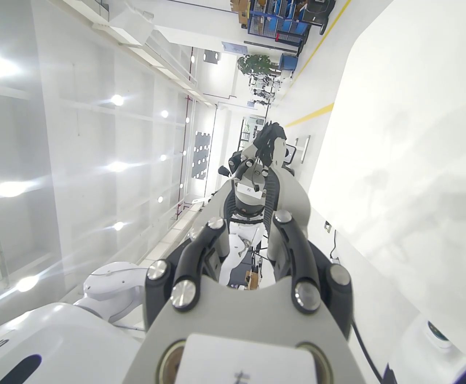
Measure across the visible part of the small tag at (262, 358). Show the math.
True span ≈ 3.7 cm
Endpoints: (181, 358), (312, 358)
Span in the image = 312 - 181 = 131 px
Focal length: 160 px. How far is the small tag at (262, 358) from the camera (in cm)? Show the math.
Distance = focal length · true span / span in the image = 160 · 3.7 / 131 = 4.5 cm
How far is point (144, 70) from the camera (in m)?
5.35
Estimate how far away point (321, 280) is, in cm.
6.8
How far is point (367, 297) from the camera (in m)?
1.04
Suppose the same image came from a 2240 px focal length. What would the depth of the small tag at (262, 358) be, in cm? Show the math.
Distance = focal length · true span / span in the image = 2240 · 3.7 / 131 = 63.3 cm
